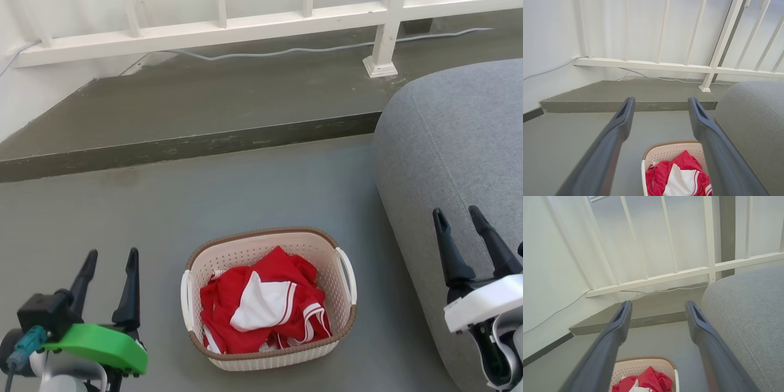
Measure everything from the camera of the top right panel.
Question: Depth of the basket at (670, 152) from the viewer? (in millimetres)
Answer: Approximately 507 millimetres.

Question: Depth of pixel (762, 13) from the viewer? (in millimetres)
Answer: Approximately 724 millimetres.

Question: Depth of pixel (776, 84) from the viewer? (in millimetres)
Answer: Approximately 549 millimetres.

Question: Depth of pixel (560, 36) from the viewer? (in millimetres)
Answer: Approximately 594 millimetres.

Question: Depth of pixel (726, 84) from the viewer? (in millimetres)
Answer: Approximately 1121 millimetres.

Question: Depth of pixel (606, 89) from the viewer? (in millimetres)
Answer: Approximately 821 millimetres.

